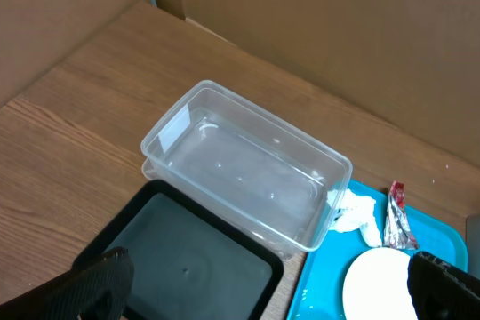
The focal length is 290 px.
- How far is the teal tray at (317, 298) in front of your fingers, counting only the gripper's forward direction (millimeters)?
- 265 mm
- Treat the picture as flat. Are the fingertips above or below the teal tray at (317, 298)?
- Above
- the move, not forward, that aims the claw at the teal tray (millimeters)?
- Right: 78 mm and down: 351 mm
